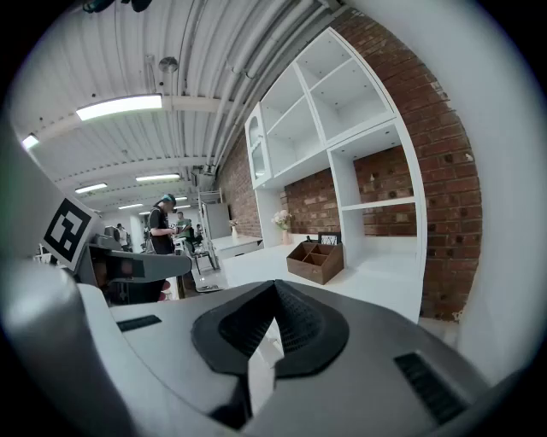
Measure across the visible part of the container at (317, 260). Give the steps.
Actual size ≈ 23.4 cm
Edge pixels: (287, 263), (343, 263)
Size in pixels = 343 − 287 = 56 px
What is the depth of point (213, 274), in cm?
268.1
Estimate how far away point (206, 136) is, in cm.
232.6
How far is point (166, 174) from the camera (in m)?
2.874
